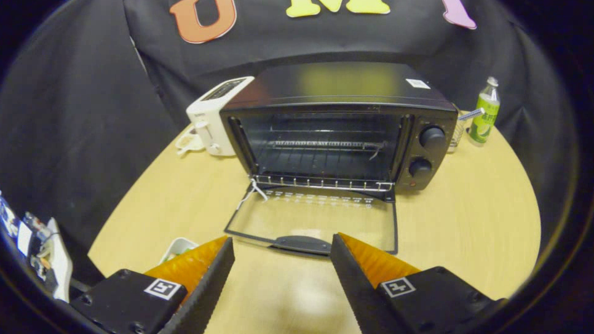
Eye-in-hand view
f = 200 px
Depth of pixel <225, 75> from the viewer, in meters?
It's 0.624 m away.
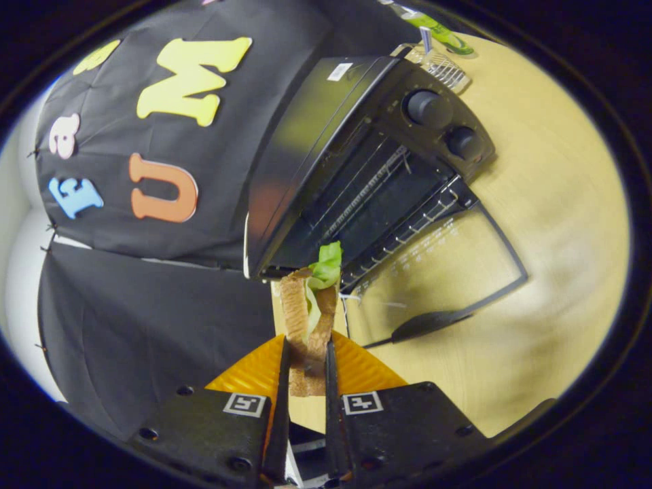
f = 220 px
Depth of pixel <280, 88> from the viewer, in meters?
It's 0.410 m away.
